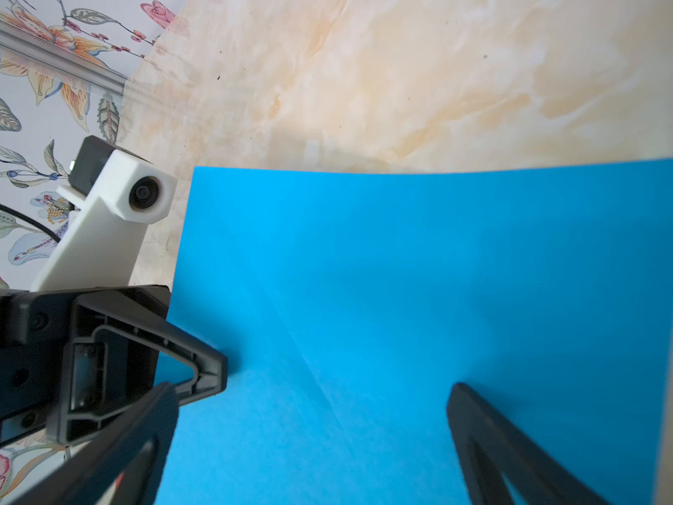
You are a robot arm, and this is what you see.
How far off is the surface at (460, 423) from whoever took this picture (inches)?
3.7in

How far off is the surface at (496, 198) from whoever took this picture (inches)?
3.8in

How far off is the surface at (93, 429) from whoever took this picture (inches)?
4.7in

